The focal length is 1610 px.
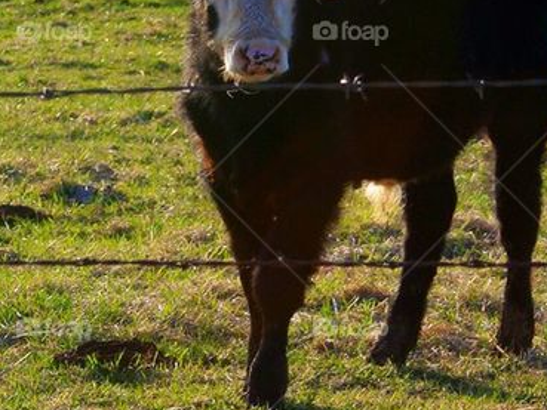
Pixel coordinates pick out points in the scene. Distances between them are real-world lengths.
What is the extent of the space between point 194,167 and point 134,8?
5077mm

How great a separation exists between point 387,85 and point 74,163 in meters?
4.33

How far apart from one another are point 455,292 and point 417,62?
1349 mm

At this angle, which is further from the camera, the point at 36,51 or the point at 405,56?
the point at 36,51

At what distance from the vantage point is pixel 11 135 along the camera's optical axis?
32.8 feet

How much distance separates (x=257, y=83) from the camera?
5.58 metres

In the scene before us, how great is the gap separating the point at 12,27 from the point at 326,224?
785 centimetres

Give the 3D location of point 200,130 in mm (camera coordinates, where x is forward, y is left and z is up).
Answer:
(5858, 264, 270)

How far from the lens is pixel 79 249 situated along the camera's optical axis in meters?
7.58

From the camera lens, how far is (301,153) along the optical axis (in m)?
5.74

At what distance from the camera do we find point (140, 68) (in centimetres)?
1161

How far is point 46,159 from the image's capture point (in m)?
9.32

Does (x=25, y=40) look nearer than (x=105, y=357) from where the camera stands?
No

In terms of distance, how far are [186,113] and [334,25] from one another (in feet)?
2.09

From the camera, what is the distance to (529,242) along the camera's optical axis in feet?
22.0

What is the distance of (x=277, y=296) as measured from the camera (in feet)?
19.0

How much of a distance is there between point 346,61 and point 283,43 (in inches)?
17.1

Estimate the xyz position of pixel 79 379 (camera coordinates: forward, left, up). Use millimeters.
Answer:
(6018, 716, -643)

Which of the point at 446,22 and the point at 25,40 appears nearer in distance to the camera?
the point at 446,22

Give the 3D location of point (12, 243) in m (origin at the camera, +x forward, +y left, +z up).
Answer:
(7.71, 1.24, -0.18)

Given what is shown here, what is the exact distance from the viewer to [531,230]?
668cm
